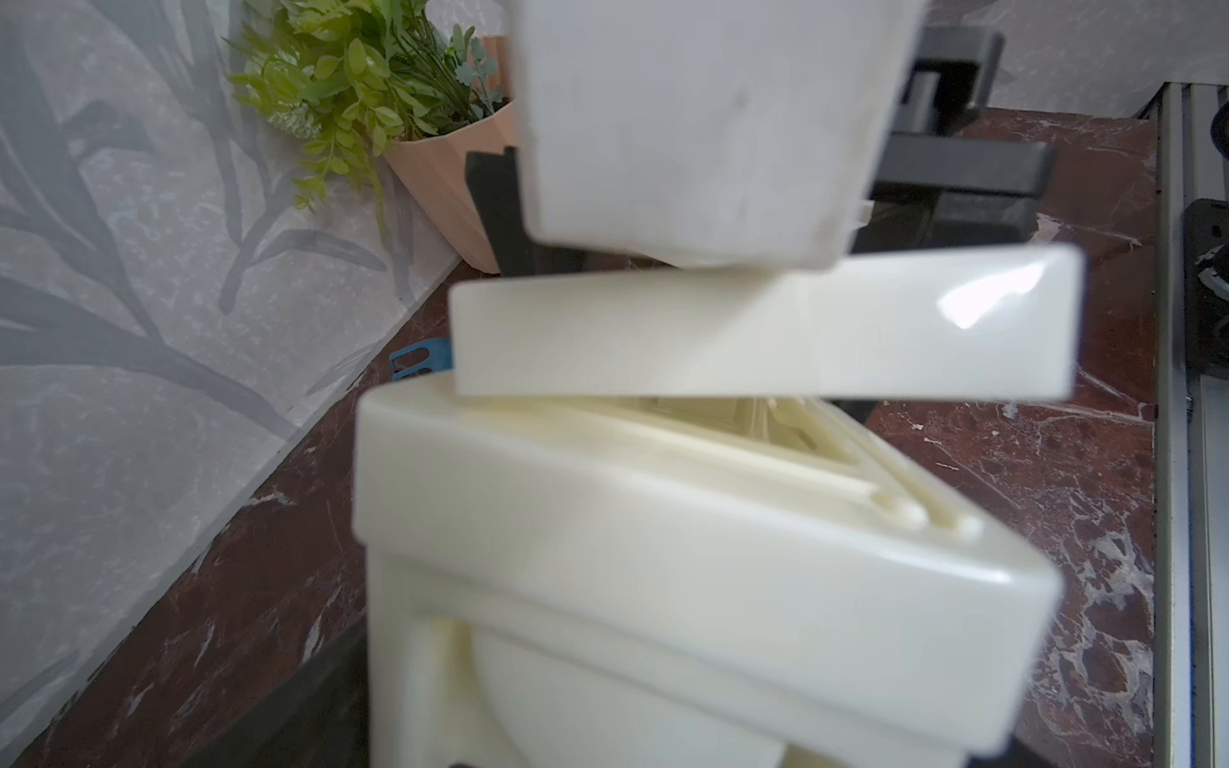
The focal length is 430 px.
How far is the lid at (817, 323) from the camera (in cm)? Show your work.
Real span ≈ 7.6 cm
Endpoints: (450, 323), (1079, 323)
Apparent span = 1079 - 450 = 629 px
Distance from the camera = focal length * real span / apparent span = 430 * 7.6 / 629 = 5.2 cm
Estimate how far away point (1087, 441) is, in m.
0.34
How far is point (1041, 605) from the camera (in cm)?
4.5
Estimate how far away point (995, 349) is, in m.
0.05
